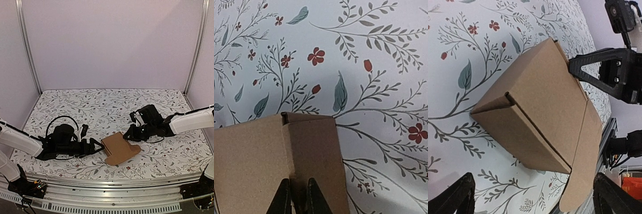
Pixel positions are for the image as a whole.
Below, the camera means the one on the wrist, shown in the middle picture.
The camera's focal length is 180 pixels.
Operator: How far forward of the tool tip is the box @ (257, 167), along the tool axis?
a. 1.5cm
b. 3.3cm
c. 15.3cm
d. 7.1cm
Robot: a.
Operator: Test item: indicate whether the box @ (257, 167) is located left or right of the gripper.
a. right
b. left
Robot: b.
